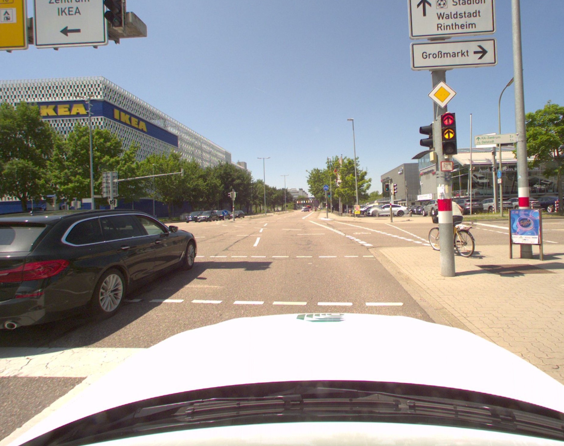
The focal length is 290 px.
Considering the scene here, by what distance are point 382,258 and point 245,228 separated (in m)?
14.0

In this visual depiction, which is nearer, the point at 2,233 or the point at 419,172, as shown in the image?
the point at 2,233

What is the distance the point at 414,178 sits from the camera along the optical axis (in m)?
70.6

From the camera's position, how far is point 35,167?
47.9 metres

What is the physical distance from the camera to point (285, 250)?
9.76 metres

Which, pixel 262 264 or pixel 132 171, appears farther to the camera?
pixel 132 171

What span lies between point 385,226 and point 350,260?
1100 cm

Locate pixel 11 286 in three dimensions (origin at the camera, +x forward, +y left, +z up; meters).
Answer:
(3.29, 2.63, -0.60)

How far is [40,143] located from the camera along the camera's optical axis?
1974 inches

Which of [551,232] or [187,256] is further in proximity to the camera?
[551,232]

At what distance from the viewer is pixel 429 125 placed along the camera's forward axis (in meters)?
5.99

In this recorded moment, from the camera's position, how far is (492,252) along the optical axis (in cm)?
766

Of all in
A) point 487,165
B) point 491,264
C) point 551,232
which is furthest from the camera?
point 487,165

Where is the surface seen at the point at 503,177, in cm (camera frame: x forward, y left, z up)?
(5177, -4334, 858)

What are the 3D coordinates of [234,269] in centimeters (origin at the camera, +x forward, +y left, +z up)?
(727, 107, -107)

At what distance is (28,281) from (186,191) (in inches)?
2170

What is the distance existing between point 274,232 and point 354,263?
9502 mm

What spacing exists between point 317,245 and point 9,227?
844 cm

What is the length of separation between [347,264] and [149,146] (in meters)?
82.4

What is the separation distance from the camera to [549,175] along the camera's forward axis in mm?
19440

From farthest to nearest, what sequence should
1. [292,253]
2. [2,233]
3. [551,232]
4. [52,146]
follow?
[52,146], [551,232], [292,253], [2,233]

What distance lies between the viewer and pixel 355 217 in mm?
29918

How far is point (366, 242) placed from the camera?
36.4 feet
